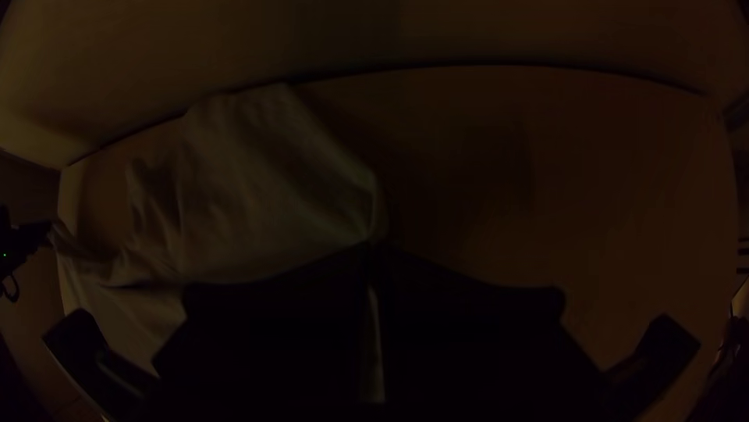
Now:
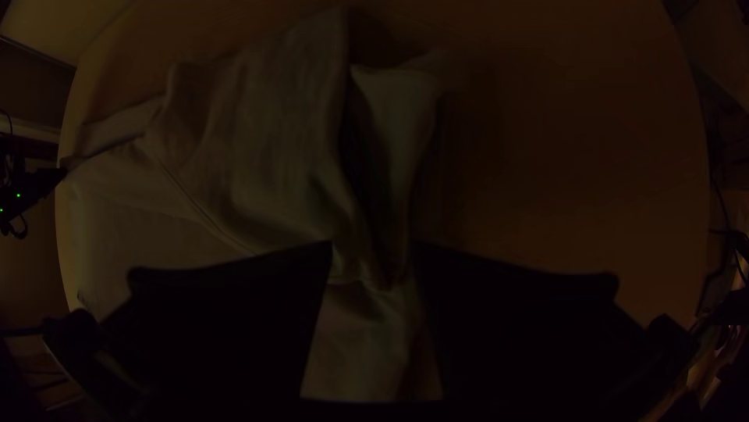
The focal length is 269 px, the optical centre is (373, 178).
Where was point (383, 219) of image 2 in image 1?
moved
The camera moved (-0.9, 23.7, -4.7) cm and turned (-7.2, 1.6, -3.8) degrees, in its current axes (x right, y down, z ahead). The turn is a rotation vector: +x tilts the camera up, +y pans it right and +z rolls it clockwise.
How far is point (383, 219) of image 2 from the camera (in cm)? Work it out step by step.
In image 1: it moved, so can't triangulate
Estimated depth ≈ 10.6 cm
